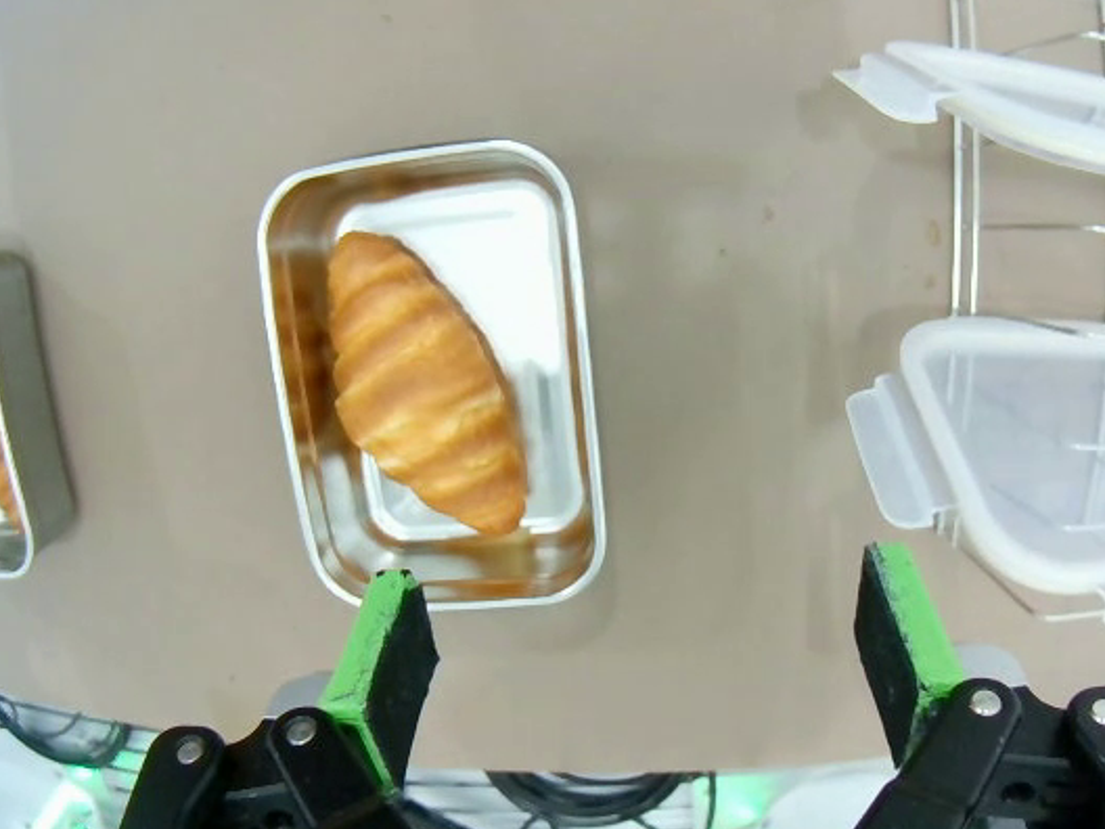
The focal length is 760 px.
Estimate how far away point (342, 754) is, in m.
0.083
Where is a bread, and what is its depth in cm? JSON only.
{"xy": [425, 402], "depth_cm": 29.5}
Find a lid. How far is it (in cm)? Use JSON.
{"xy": [1016, 116], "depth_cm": 17.1}
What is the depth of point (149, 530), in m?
0.359
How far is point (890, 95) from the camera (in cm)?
20.5
